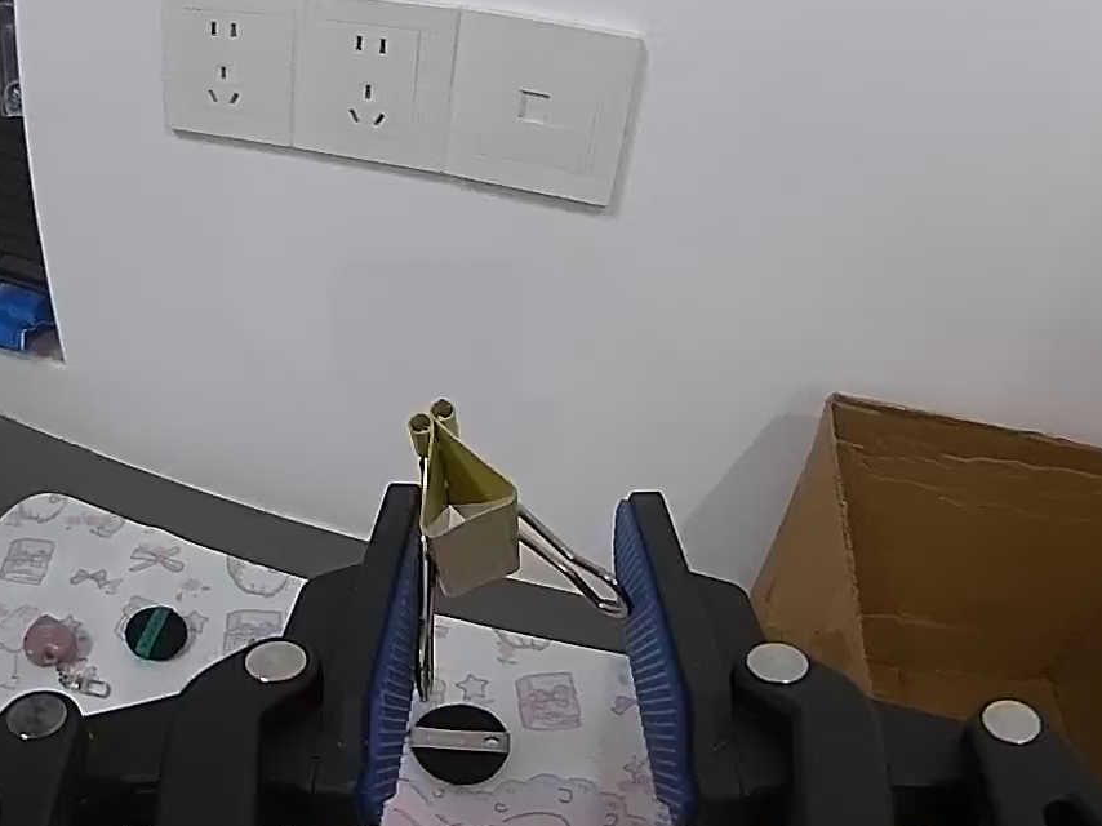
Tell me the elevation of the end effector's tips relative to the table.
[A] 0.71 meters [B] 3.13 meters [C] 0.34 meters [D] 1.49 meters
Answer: [C]
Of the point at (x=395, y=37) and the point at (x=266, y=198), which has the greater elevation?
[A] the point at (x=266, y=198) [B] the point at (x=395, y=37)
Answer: [B]
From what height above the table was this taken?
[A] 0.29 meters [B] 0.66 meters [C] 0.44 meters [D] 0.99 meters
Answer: [C]
